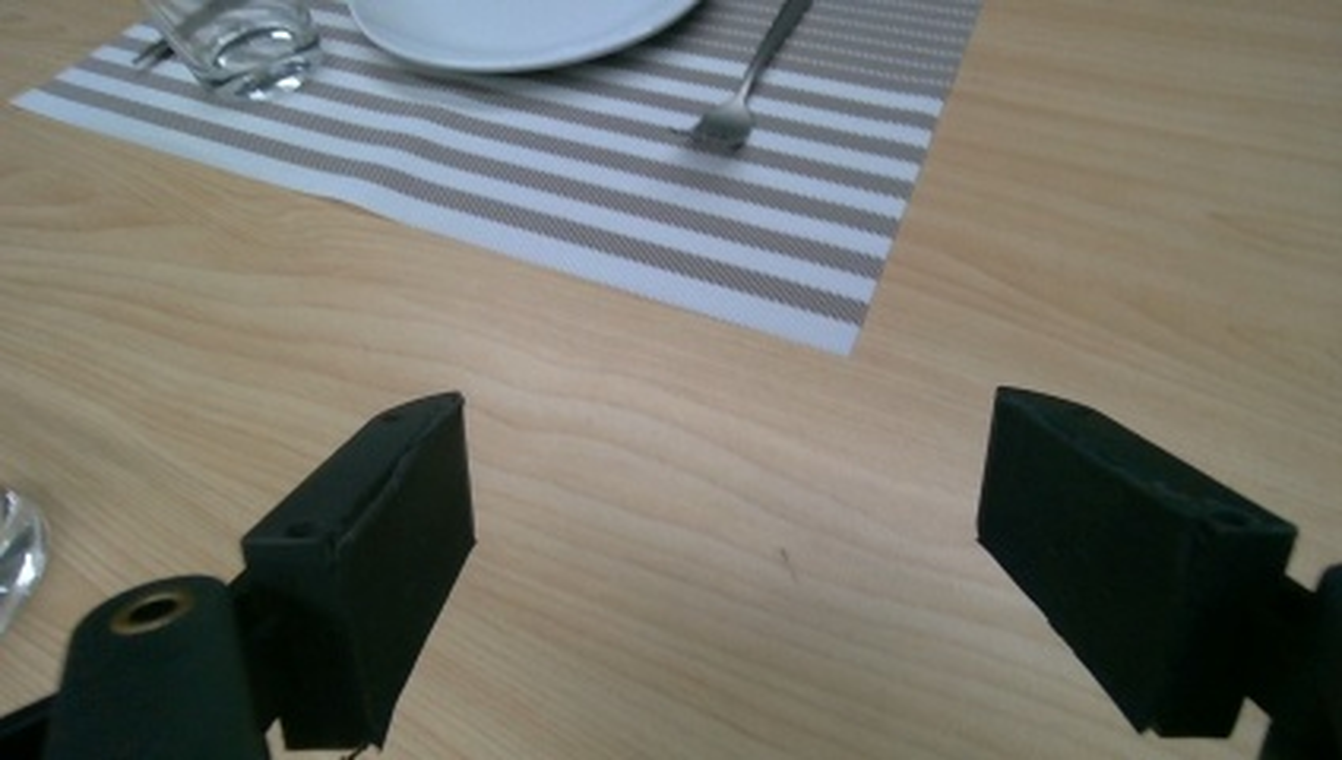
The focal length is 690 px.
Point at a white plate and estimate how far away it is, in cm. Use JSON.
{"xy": [451, 36], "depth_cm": 35.9}
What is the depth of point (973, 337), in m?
0.234
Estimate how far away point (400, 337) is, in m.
0.253
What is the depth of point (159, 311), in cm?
26.9
